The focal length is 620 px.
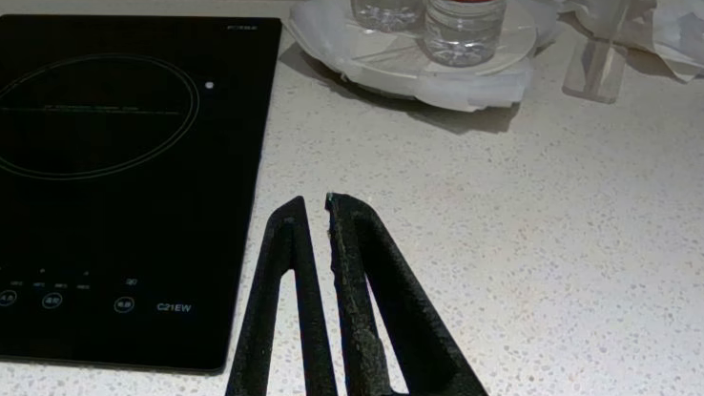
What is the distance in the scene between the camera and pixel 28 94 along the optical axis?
0.528 meters

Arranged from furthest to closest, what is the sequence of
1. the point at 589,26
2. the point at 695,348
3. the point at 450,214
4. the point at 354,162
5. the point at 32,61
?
the point at 589,26
the point at 32,61
the point at 354,162
the point at 450,214
the point at 695,348

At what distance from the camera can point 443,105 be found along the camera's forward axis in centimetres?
50.8

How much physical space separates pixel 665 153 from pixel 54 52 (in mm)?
554

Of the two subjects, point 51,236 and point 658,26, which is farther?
point 658,26

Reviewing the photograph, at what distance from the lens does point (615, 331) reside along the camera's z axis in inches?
15.28

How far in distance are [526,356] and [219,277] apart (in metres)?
0.192

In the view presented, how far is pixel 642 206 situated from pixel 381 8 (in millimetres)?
272

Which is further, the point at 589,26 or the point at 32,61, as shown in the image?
the point at 589,26

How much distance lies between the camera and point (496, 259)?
0.425 meters

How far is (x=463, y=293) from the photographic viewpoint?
400 mm

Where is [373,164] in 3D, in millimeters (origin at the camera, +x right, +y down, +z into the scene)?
(15, -26, 488)

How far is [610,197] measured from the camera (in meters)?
0.480

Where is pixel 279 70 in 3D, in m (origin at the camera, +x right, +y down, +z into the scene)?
(-0.069, -0.120, 0.582)

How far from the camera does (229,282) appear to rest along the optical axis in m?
0.385

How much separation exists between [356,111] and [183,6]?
26.2 centimetres

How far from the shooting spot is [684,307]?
40.5 cm

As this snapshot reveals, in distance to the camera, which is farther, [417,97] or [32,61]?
[32,61]

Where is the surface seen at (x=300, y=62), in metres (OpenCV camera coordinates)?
(-0.051, -0.129, 0.592)

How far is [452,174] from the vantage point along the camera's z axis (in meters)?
0.487

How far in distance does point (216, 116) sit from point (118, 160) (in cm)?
9.3

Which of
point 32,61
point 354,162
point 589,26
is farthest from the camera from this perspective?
point 589,26

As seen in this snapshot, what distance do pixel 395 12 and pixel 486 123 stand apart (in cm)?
13.1
